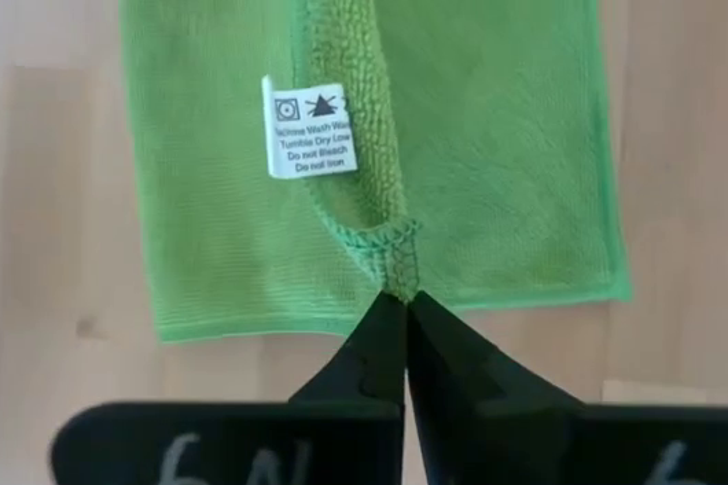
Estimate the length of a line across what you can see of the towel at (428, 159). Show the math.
Physical span ~ 20.3 cm
Endpoints: (138, 171), (609, 152)
Span in pixels = sqrt((609 - 138)**2 + (171 - 152)**2) = 471 px
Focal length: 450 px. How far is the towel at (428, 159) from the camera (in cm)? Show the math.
Distance from the camera = focal length * physical span / span in pixels = 450 * 20.3 / 471 = 19.4 cm
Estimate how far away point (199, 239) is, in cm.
19.8
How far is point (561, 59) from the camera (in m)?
0.177
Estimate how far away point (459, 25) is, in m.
0.182
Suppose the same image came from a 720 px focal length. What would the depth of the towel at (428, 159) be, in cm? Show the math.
Distance from the camera = focal length * physical span / span in pixels = 720 * 20.3 / 471 = 31.0 cm
